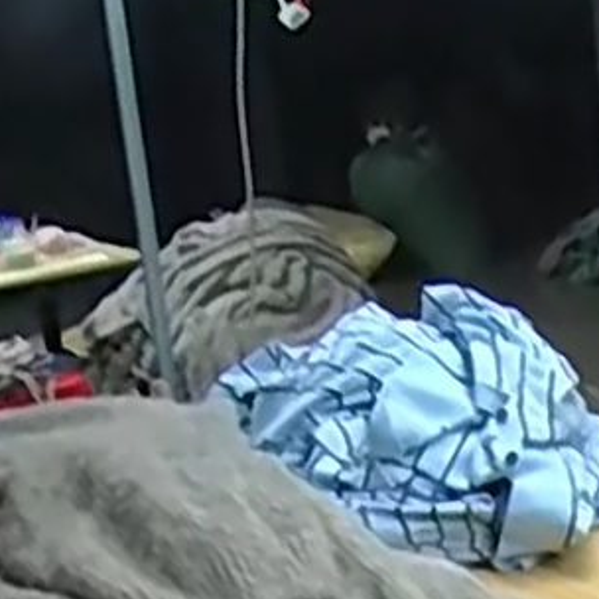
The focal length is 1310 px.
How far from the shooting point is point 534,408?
4.289ft

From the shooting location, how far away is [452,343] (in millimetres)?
1371

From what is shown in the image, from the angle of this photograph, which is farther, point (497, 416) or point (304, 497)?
point (497, 416)

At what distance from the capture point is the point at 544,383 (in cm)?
133.0

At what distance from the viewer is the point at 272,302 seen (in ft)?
9.800

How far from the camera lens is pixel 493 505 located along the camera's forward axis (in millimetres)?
1255

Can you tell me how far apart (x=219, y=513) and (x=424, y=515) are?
1.228 ft

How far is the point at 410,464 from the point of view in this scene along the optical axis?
4.173 ft

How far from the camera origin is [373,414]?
1.292m

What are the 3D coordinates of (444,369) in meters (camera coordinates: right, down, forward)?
(0.151, 0.073, 1.350)

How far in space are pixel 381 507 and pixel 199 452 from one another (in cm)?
31.4

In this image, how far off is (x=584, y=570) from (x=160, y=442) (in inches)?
18.86

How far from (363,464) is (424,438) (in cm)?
6.5

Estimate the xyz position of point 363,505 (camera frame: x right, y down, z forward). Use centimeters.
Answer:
(6.2, 19.9, 126.0)

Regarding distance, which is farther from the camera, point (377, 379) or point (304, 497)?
point (377, 379)

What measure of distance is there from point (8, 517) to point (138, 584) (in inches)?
5.13

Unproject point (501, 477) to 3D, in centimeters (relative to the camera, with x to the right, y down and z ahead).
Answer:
(19.5, 17.3, 125.1)

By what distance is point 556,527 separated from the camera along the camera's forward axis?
4.104ft

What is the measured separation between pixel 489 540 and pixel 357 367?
0.762ft
